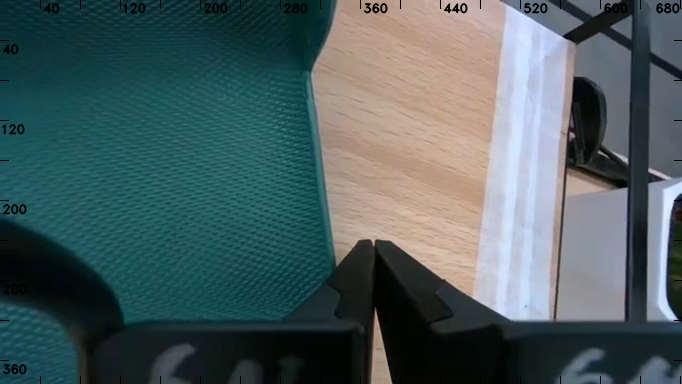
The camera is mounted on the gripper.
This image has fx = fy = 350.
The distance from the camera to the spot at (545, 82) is 6.5in.
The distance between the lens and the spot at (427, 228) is 5.3in.
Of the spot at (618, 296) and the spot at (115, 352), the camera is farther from the spot at (618, 296).
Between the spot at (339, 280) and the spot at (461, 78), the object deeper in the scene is the spot at (461, 78).
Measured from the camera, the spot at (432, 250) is 5.3in away.
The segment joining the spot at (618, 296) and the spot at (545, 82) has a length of 6.6in.
